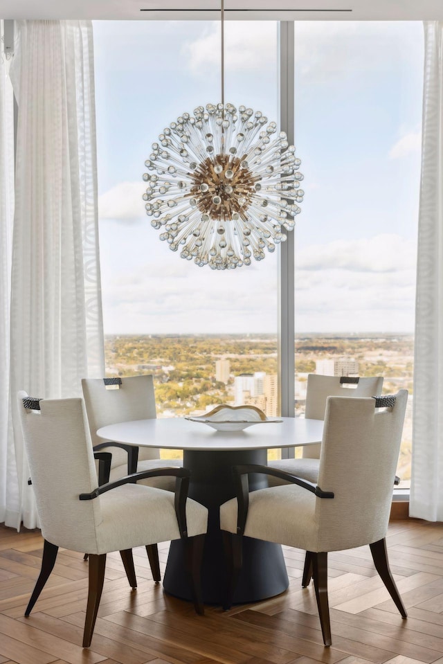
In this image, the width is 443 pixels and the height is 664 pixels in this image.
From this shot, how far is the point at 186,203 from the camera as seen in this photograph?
3369 mm

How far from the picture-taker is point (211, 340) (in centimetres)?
446

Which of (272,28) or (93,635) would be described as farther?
(272,28)

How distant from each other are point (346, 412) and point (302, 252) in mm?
2144

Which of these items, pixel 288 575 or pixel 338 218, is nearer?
pixel 288 575

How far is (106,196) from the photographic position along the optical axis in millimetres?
4469

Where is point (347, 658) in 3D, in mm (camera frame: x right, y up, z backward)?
(449, -1158, -2439)

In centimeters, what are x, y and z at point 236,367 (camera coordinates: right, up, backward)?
(10, -23, -449)

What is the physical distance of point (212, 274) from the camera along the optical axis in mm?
4469

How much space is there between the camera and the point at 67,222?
4.16 m

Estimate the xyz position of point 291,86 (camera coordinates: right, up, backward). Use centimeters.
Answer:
(44, 156, -435)

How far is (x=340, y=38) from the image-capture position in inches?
173

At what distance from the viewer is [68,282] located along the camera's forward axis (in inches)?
164

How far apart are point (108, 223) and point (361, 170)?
168 centimetres

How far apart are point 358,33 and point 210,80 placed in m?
0.99

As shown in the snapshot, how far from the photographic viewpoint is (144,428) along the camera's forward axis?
3.20m

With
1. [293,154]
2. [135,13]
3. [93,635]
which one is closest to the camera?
[93,635]

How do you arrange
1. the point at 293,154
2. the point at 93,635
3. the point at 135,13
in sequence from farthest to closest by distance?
the point at 135,13, the point at 293,154, the point at 93,635

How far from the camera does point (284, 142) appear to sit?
3057 millimetres

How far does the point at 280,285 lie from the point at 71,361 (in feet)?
4.61

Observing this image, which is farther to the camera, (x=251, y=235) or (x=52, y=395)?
(x=52, y=395)

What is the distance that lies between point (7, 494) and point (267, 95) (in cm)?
299

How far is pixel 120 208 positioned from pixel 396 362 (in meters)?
2.07
